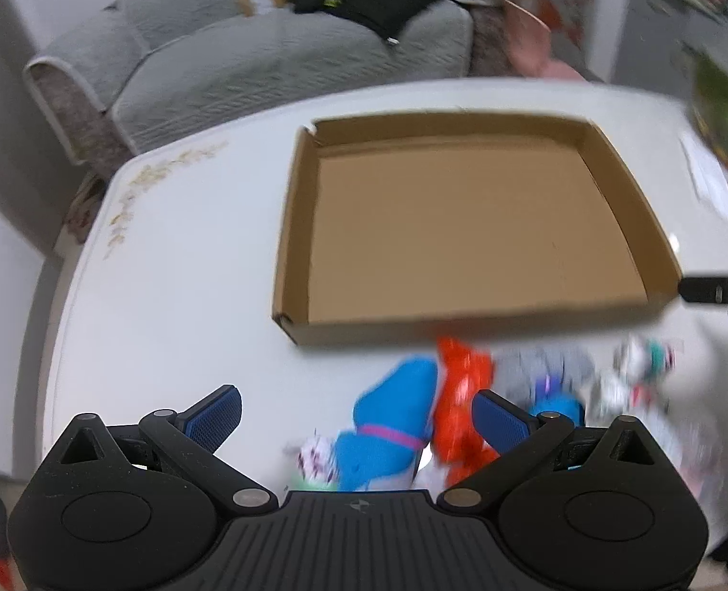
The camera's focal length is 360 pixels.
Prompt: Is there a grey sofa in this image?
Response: yes

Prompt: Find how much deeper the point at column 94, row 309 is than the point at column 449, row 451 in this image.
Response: The depth offset of the point at column 94, row 309 relative to the point at column 449, row 451 is 0.114 metres.

